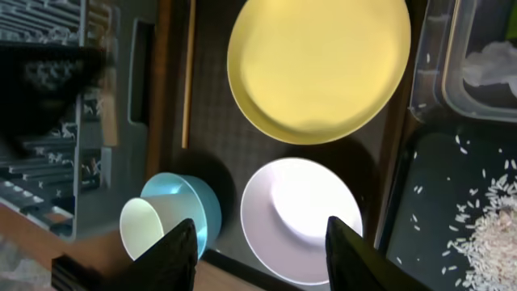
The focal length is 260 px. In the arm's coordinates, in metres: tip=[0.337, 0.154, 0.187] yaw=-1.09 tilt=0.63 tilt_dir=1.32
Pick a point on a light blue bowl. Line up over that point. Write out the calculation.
Light blue bowl: at (167, 183)
Where the gripper would land: (340, 181)
Gap right in the picture ≈ -0.216 m
Gap up in the picture ≈ -0.021 m
Picture right, in the arm's axes = (cos(yaw), sin(yaw)) = (cos(-1.09), sin(-1.09)) = (0.462, -0.887)
Picture up, in the arm's axes = (-sin(yaw), cos(yaw)) = (0.887, 0.462)
Move = gap right × picture right + gap up × picture up = -0.216 × (0.462, -0.887) + (-0.021) × (0.887, 0.462) = (-0.118, 0.182) m
New position = tip + move = (0.337, 0.154) + (-0.118, 0.182) = (0.219, 0.336) m
Distance to move = √((-0.118)² + 0.182²) = 0.217 m
Lined up already (within 0.02 m)? 0.217 ≥ 0.02, so no
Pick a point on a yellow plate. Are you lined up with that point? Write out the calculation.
Yellow plate: at (318, 51)
Where the gripper would land: (340, 181)
Gap right in the picture ≈ -0.030 m
Gap up in the picture ≈ 0.128 m
Picture right, in the arm's axes = (cos(yaw), sin(yaw)) = (cos(-1.09), sin(-1.09)) = (0.462, -0.887)
Picture up, in the arm's axes = (-sin(yaw), cos(yaw)) = (0.887, 0.462)
Move = gap right × picture right + gap up × picture up = -0.030 × (0.462, -0.887) + 0.128 × (0.887, 0.462) = (0.100, 0.086) m
New position = tip + move = (0.337, 0.154) + (0.100, 0.086) = (0.437, 0.240) m
Distance to move = √(0.100² + 0.086²) = 0.132 m
Lined up (within 0.02 m)? 0.132 ≥ 0.02, so no
